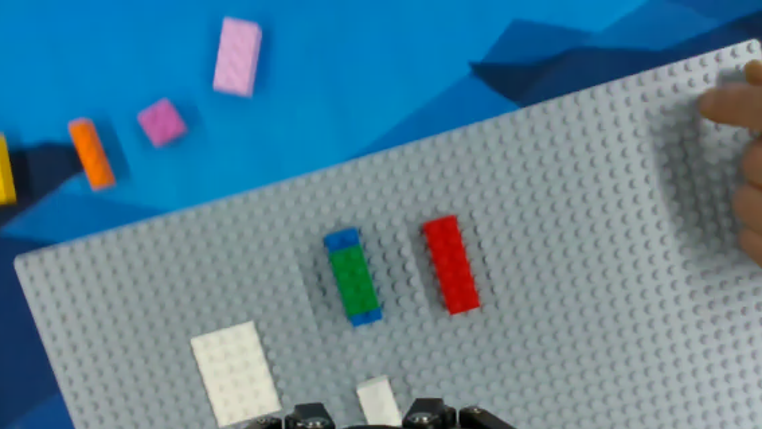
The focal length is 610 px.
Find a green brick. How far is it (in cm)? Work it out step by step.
Pixel: (352, 276)
Edge pixels: (344, 248), (364, 312)
Span in the image = √((364 - 344)² + (312 - 248)²) = 67 px
Real span ≈ 3.3 cm
Distance from the camera = focal length × real span / span in the image = 610 × 3.3 / 67 = 30.0 cm
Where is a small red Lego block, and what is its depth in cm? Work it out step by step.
Pixel: (442, 233)
Edge pixels: (438, 219), (465, 311)
Span in the image = √((465 - 438)² + (311 - 219)²) = 96 px
Real span ≈ 4.7 cm
Distance from the camera = focal length × real span / span in the image = 610 × 4.7 / 96 = 29.9 cm
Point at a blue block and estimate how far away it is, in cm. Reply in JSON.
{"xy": [340, 240], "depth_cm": 29.8}
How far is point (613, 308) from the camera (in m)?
0.313
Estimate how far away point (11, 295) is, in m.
0.306
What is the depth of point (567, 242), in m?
0.309
